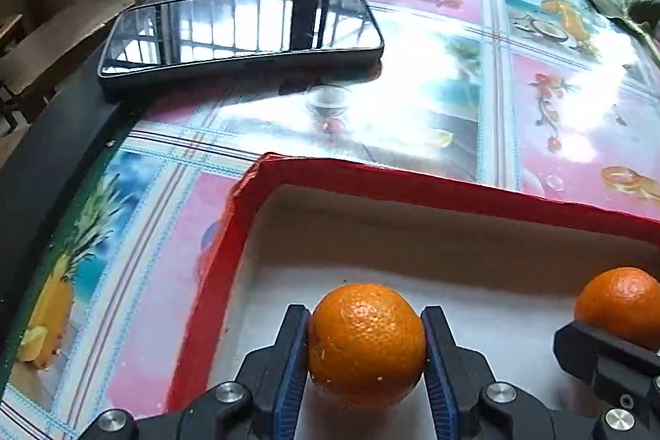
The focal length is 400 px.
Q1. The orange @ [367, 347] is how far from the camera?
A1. 97 mm

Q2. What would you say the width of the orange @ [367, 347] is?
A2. 31 mm

